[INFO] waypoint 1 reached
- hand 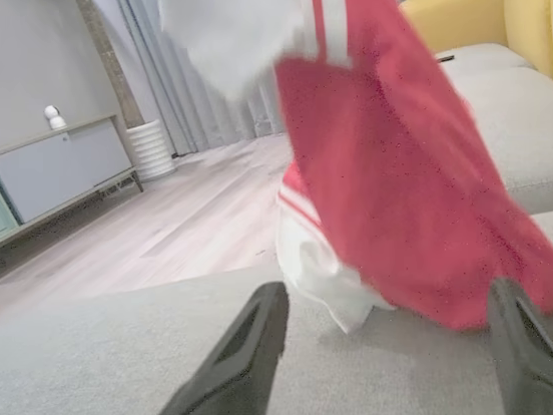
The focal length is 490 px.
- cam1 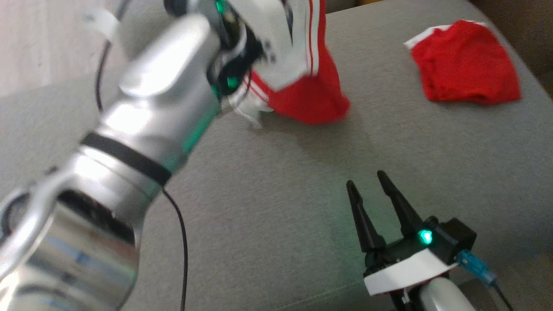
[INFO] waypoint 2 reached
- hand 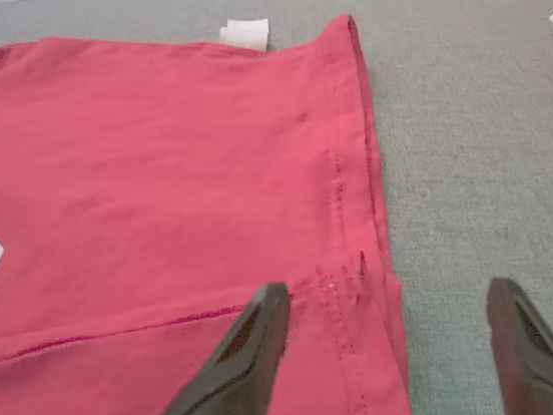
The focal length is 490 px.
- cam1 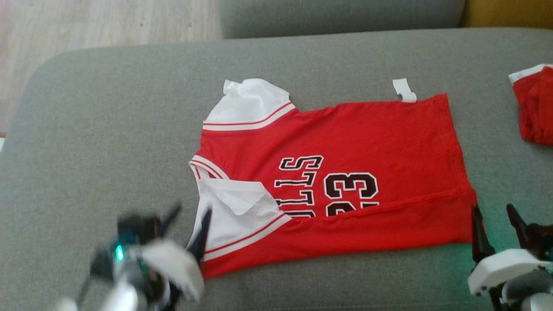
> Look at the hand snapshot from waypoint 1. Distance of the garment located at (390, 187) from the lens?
0.24 metres
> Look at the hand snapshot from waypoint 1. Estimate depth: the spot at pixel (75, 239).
2.68 metres
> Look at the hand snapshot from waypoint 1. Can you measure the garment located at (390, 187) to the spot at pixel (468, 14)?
2.77 metres
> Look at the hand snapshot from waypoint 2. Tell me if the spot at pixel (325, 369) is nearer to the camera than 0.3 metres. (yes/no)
yes
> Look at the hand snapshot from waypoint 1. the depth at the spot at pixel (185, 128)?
4.47 metres
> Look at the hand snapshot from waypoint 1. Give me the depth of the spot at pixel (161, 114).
4.49 metres
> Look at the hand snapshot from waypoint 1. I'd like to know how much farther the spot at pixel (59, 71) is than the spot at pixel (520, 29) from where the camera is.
1.59 metres
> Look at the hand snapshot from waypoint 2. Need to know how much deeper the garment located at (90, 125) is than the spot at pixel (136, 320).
0.08 metres
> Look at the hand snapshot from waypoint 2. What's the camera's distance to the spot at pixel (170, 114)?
0.25 metres
